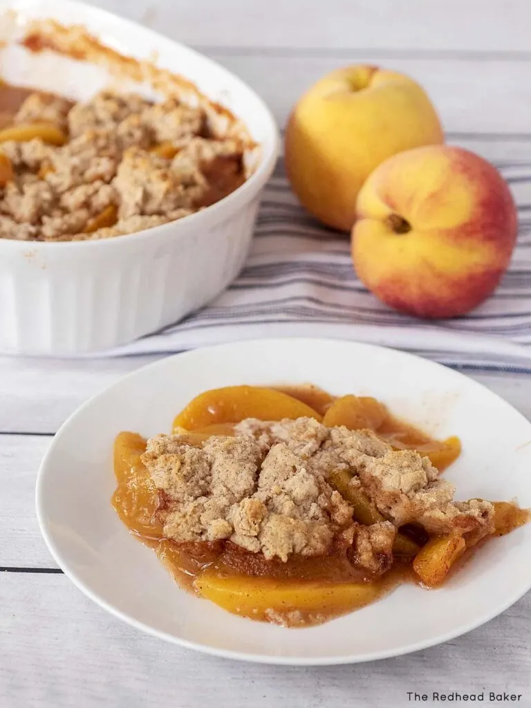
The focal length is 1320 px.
Along the camera's viewing axis, the golden brown crust @ 298,491 is 46.2 cm out.
From the camera's viewpoint, the closer of the baked peach slice @ 284,595 and the red blushed peach @ 434,231 is the baked peach slice.
The distance between the camera and the point at 398,306 comes out to 63.5 cm.
Of the two, the point at 420,470 and the point at 25,10, the farther is the point at 25,10.
The point at 257,329 lies at roughly 62.8 cm from the camera.
